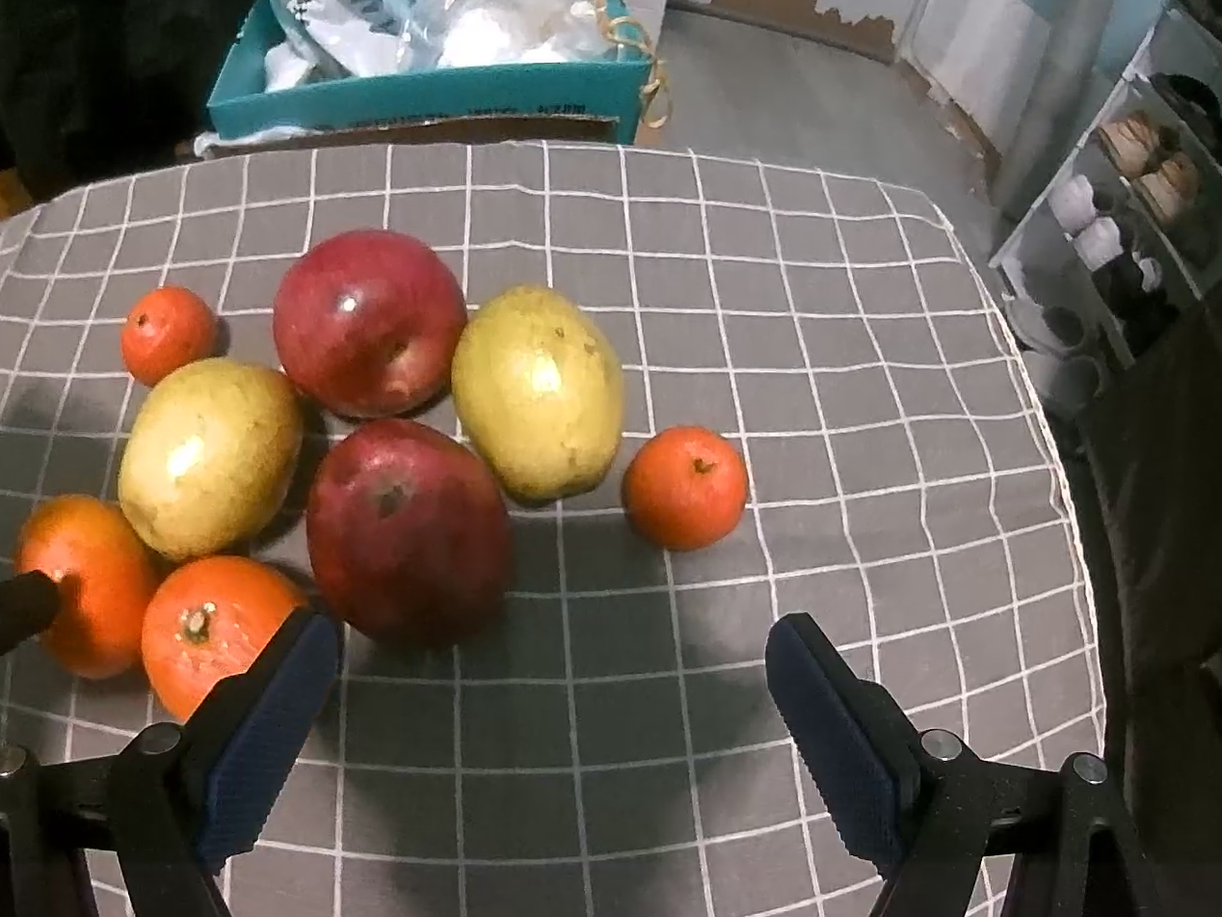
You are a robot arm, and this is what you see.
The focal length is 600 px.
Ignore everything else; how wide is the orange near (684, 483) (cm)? 4.3
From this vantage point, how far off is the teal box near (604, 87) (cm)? 39.9
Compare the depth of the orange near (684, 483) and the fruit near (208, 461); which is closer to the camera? fruit
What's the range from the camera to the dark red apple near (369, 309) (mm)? 189
